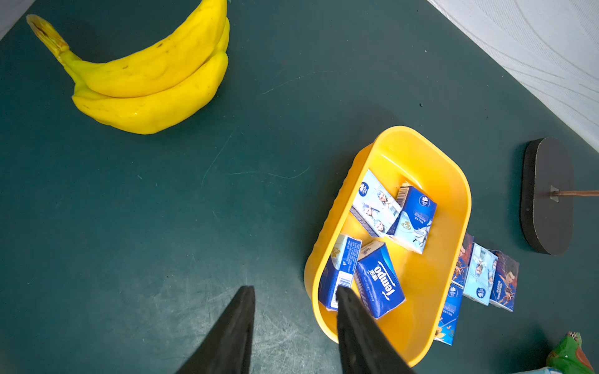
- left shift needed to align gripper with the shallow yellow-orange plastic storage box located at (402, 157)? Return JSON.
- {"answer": false}
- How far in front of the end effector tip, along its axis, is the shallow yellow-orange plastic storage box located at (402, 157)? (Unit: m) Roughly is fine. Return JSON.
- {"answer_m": 0.23}
